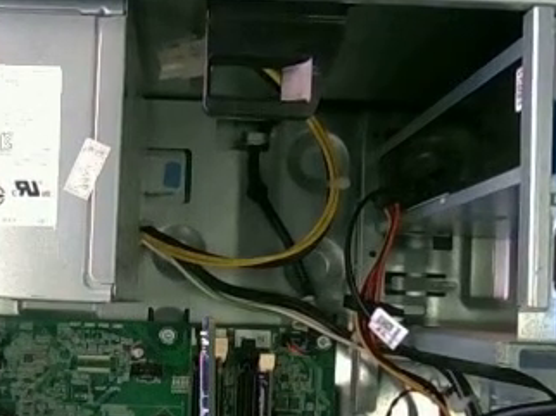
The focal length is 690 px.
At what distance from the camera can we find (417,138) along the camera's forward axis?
29.2 cm

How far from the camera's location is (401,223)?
0.996 ft

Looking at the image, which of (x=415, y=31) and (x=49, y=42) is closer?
(x=49, y=42)

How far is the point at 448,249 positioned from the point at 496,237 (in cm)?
2.2

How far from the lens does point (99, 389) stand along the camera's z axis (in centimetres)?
30.3

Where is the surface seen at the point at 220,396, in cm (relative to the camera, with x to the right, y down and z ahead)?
(-2.6, 8.5, 30.4)

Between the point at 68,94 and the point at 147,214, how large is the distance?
152 millimetres

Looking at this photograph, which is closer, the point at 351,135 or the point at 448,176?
the point at 448,176

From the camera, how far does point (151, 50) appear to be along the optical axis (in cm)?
24.0

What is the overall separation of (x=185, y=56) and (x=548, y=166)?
12.8cm

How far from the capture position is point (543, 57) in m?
0.191

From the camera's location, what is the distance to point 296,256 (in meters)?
0.298

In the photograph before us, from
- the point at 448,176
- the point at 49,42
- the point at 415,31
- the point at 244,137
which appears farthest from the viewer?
the point at 244,137

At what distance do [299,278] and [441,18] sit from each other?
0.157m

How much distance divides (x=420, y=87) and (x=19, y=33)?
0.166m

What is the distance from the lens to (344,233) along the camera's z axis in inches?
13.41

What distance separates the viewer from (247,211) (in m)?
0.335

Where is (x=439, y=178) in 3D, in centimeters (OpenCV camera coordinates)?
(5.8, -1.0, 26.5)

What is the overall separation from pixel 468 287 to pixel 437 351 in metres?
0.106

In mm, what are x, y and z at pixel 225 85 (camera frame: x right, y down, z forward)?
(-15, -33, 190)

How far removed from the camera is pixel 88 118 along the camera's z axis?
0.179 metres

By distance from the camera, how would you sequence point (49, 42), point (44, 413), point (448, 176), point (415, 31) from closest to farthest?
point (49, 42)
point (415, 31)
point (448, 176)
point (44, 413)

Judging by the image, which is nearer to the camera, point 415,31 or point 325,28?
point 325,28
